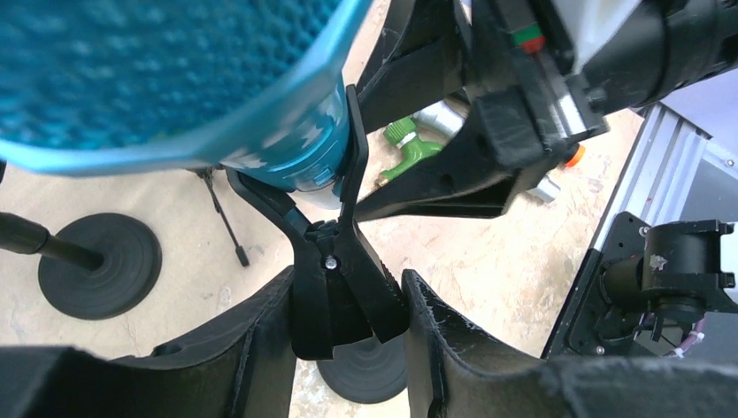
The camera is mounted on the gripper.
The black clip at column 340, row 254 has a depth from the camera of 11.2cm.
The direct distance between the point at column 683, row 123 and the black clip at column 340, row 254 works out to 67.6cm.
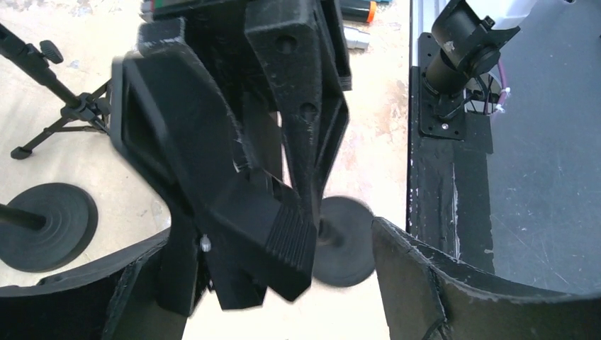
The tripod at column 64, row 110 has a depth from the camera of 36.2cm.
The direct distance between the point at column 373, row 25 and the tripod at column 64, row 110 works out to 48.1cm.
